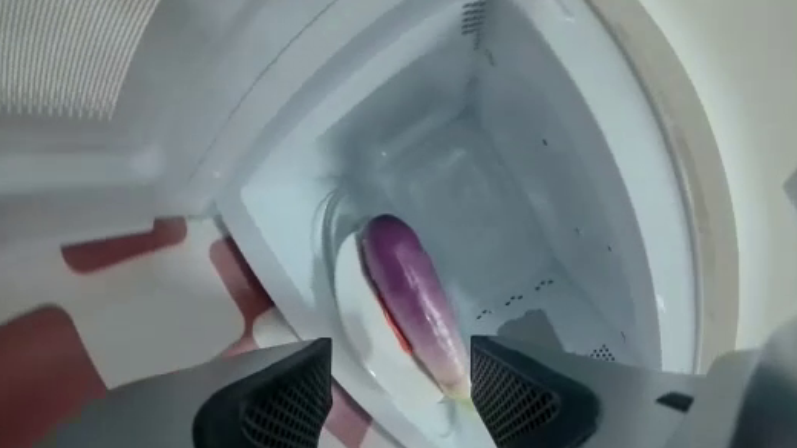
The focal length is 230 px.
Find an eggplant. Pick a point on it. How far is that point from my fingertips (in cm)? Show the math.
Where the fingertips would meet: pixel (416, 331), depth ≈ 11.0 cm
Eggplant: pixel (397, 266), depth ≈ 15.3 cm
Ahead = object depth - fingertip depth = 15.3 - 11.0 = 4.3 cm
Right of the fingertips ≈ -1.0 cm
Down from the fingertips ≈ -2.6 cm
Total distance = √(ahead² + right² + down²) = √(4.3² + (-1.0)² + (-2.6)²) = 5.1 cm
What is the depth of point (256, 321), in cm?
13.6
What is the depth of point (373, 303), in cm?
16.2
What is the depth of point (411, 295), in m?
0.151
